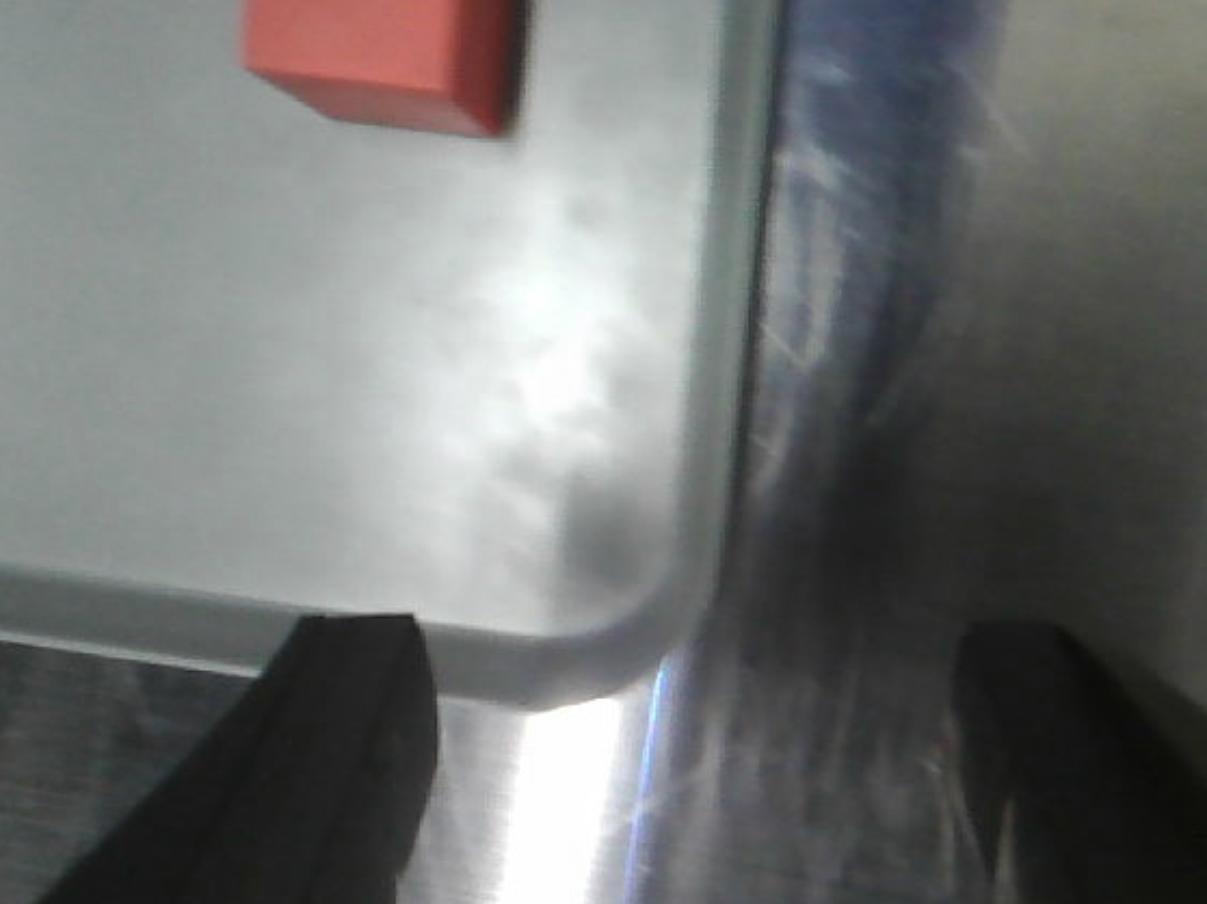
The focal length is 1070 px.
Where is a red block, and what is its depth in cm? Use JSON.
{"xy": [381, 24], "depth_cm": 17.7}
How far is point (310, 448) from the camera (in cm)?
21.7
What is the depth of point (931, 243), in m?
0.210
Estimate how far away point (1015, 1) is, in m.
0.208
